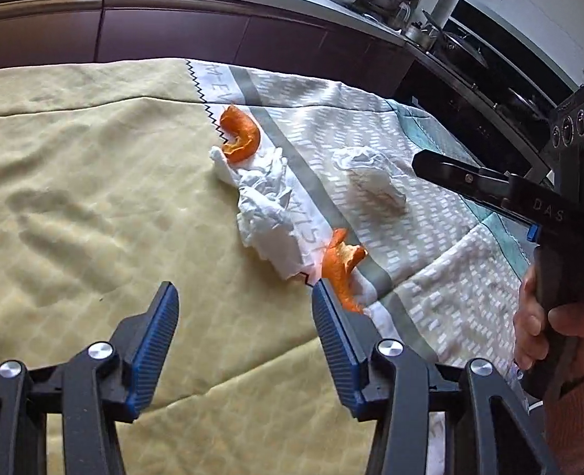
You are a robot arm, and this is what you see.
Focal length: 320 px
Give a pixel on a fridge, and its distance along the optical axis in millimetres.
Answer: This photo doesn't show any fridge.
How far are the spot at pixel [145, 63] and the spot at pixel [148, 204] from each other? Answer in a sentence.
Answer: A straight line from the spot at pixel [145, 63] to the spot at pixel [148, 204] would be 189 millimetres long.
